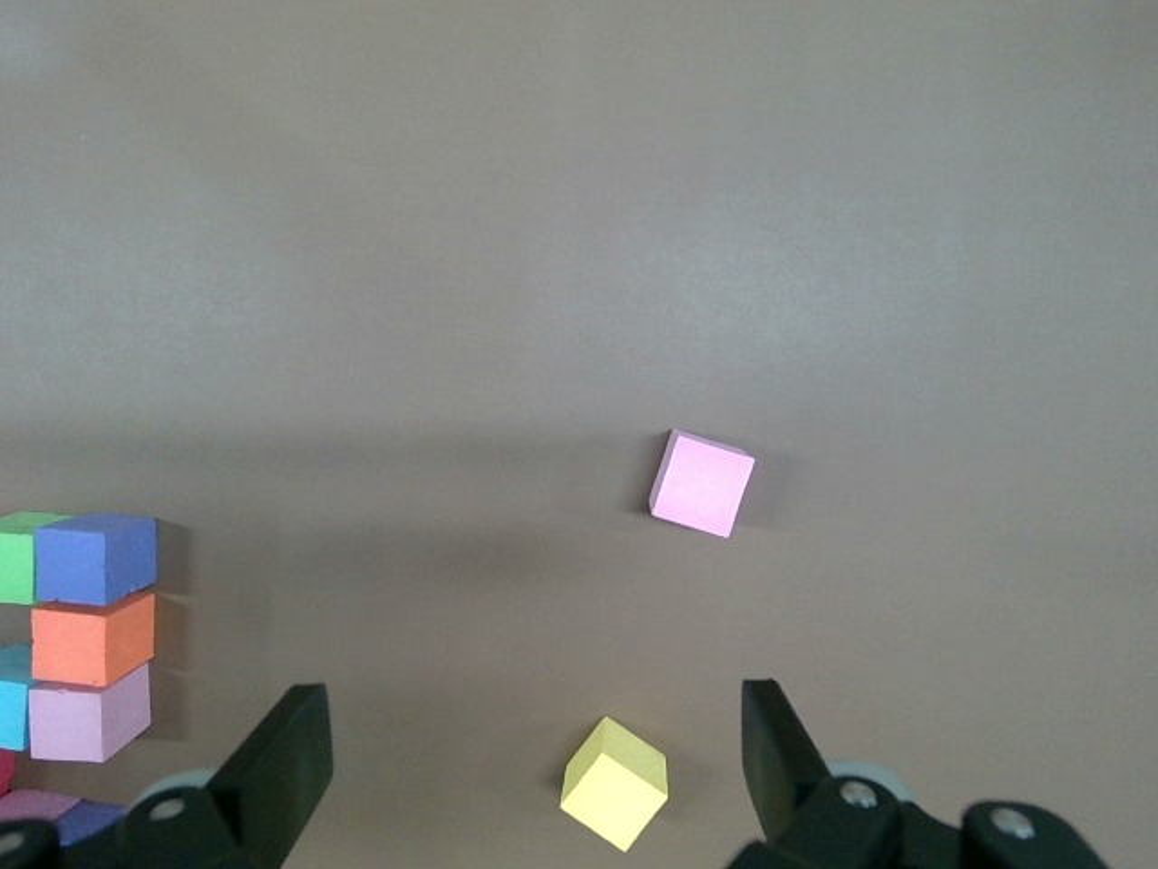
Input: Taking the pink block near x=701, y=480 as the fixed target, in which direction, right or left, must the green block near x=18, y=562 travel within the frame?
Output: right
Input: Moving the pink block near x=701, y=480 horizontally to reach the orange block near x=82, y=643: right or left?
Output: left
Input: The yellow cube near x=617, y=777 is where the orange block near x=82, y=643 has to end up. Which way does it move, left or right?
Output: right
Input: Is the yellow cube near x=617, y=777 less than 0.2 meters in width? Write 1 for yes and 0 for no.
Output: 1
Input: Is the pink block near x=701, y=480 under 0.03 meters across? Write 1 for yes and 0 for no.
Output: 0
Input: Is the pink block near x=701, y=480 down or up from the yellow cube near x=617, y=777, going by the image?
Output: up
